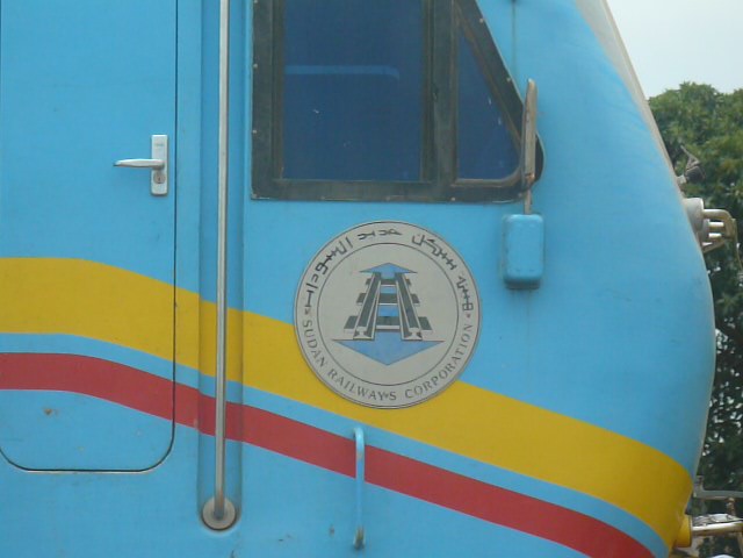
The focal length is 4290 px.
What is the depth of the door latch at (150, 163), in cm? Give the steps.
Edge pixels: (154, 134), (154, 196)
True span ≈ 19.0 cm
Span in pixels = 196 - 134 = 62 px
Distance from the camera = focal length × true span / span in pixels = 4290 × 19.0 / 62 = 1314.7 cm
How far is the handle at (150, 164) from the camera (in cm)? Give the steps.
Edge pixels: (155, 134), (155, 196)
True span ≈ 19.0 cm
Span in pixels = 196 - 134 = 62 px
Distance from the camera = focal length × true span / span in pixels = 4290 × 19.0 / 62 = 1314.7 cm
